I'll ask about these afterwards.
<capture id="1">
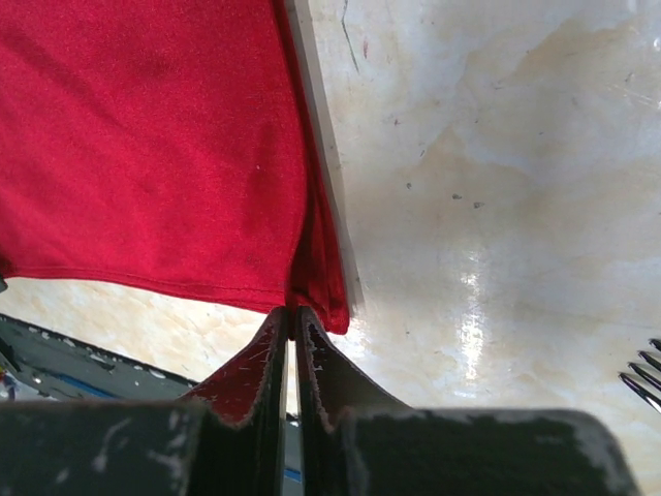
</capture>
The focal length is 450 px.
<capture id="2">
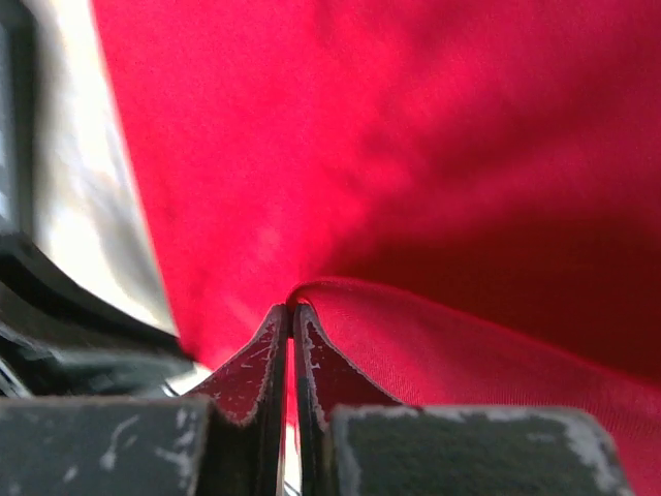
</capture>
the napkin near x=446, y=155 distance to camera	12.7cm
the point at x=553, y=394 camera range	13.5cm
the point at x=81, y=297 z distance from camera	23.4cm
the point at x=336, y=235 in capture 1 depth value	14.4cm
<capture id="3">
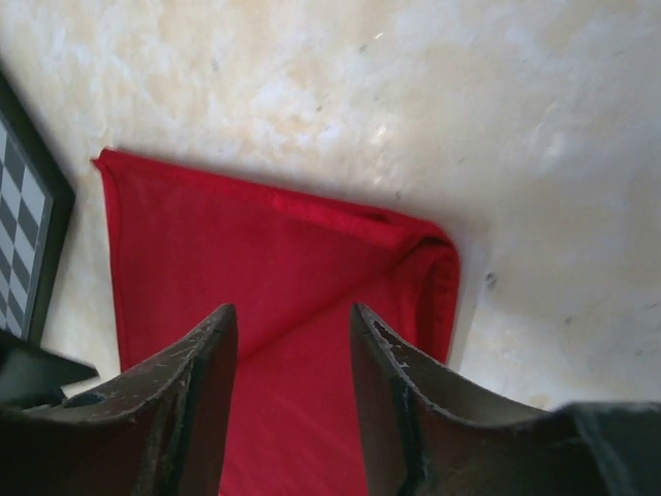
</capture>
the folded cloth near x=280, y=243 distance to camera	20.8cm
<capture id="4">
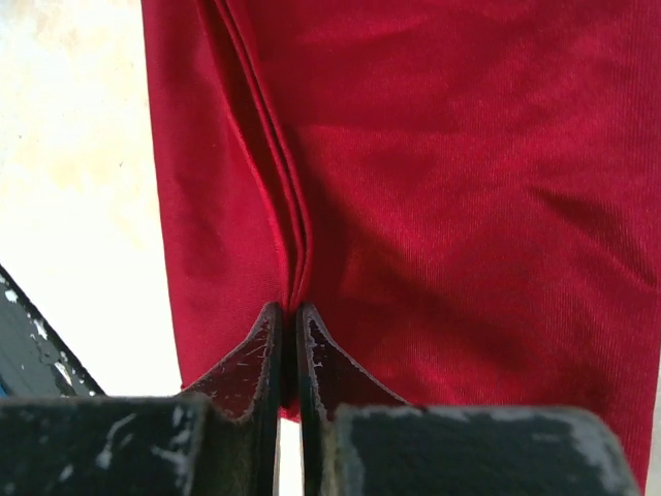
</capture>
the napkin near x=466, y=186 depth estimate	12.7cm
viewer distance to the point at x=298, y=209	14.8cm
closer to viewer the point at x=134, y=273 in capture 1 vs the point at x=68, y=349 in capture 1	the point at x=134, y=273 in capture 1
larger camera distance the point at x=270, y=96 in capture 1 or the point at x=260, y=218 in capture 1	the point at x=260, y=218 in capture 1
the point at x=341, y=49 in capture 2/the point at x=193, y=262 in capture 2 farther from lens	the point at x=193, y=262 in capture 2
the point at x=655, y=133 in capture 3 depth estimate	11.9cm
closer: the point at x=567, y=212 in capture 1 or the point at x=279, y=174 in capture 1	the point at x=567, y=212 in capture 1
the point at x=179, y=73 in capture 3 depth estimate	22.8cm
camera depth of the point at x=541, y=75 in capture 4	11.8cm
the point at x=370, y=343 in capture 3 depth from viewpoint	10.8cm
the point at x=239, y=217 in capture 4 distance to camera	16.1cm
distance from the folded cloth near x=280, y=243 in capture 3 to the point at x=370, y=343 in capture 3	10.8cm
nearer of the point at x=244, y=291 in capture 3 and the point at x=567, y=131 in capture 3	the point at x=567, y=131 in capture 3
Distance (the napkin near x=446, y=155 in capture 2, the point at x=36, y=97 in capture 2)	23.8cm
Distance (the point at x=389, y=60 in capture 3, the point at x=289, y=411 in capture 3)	17.8cm
